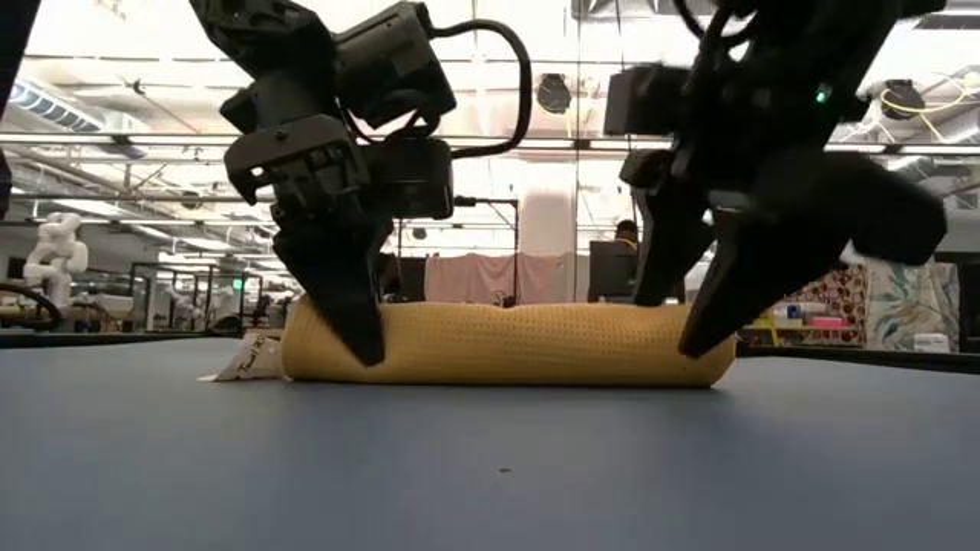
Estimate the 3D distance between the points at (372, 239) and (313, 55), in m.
0.150
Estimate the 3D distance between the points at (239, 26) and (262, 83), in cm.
3.6
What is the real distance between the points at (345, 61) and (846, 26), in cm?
26.6
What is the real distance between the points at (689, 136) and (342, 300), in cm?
20.4
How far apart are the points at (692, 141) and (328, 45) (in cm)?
23.3
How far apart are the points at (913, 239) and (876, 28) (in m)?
0.112
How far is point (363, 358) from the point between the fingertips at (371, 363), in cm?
0.9
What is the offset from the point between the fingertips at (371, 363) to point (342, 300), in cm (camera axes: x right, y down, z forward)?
-1.4, -3.5, -0.5
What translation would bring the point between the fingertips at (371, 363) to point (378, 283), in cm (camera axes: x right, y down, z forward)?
-0.4, -4.3, 3.9
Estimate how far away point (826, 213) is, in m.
0.173
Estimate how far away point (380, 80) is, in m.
0.314
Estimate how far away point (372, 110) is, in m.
0.325
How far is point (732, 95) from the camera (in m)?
0.211
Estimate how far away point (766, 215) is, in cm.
21.2
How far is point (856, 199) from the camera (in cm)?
17.3
